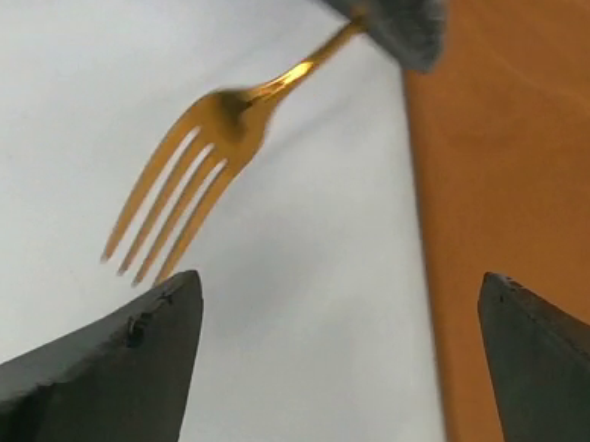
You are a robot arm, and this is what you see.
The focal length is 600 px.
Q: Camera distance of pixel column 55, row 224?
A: around 0.286 m
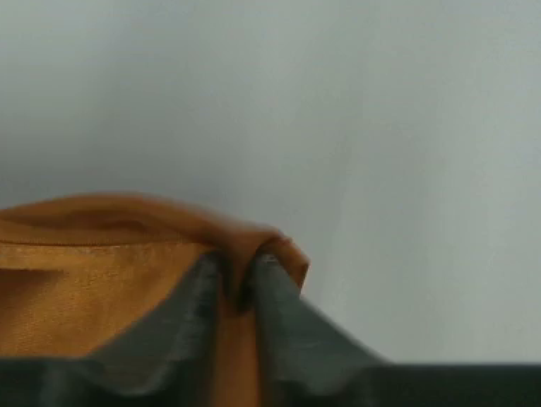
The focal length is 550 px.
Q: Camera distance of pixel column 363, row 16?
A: around 0.432 m
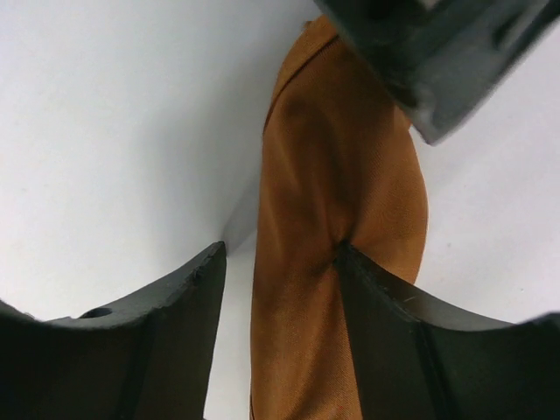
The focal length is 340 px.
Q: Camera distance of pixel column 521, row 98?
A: around 0.155 m
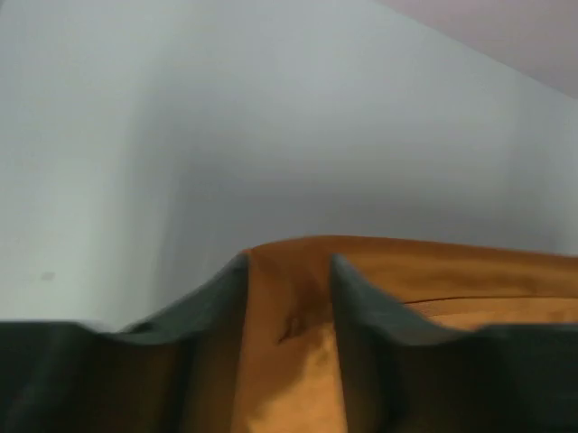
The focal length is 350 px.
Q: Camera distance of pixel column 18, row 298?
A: around 0.294 m
